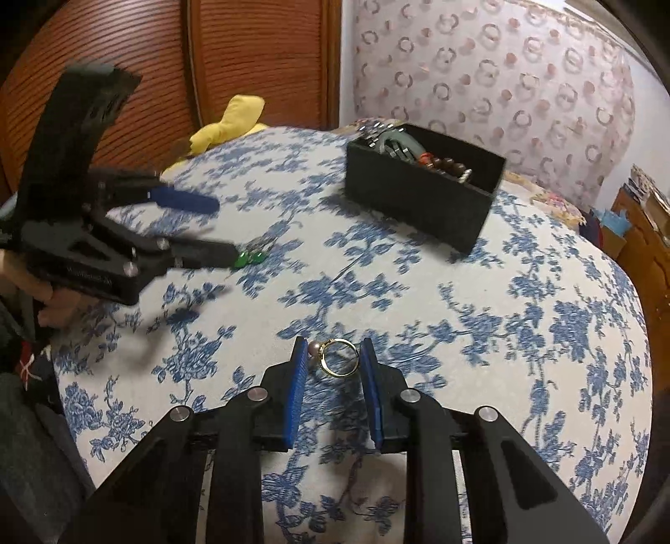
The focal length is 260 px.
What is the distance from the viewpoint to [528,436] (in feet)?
0.310

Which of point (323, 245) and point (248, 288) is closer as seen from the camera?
point (248, 288)

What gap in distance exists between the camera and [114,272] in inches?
3.18

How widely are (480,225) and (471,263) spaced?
0.032 m

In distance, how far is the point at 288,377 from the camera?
0.092 meters

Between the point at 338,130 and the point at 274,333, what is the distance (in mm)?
1271

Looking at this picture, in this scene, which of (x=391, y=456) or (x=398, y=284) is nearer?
(x=391, y=456)

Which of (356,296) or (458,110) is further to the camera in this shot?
(458,110)

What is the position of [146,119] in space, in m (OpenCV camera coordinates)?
(-0.591, -0.515, 0.528)

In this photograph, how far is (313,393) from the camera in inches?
4.79

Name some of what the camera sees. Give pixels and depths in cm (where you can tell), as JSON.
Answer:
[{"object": "earrings", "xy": [247, 260], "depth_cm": 17.8}, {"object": "black box", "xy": [415, 201], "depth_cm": 19.0}, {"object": "pearl", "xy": [339, 358], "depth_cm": 13.5}, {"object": "brown slatted wardrobe", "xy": [251, 55]}]

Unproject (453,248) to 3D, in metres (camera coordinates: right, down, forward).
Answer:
(0.097, -0.027, 0.193)

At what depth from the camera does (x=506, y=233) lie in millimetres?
211

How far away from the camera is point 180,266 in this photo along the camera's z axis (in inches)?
4.73

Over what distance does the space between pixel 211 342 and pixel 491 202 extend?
0.202 metres

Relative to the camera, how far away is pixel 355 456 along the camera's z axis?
100mm

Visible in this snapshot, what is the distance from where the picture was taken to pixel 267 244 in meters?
0.195

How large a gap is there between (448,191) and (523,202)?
18.9cm
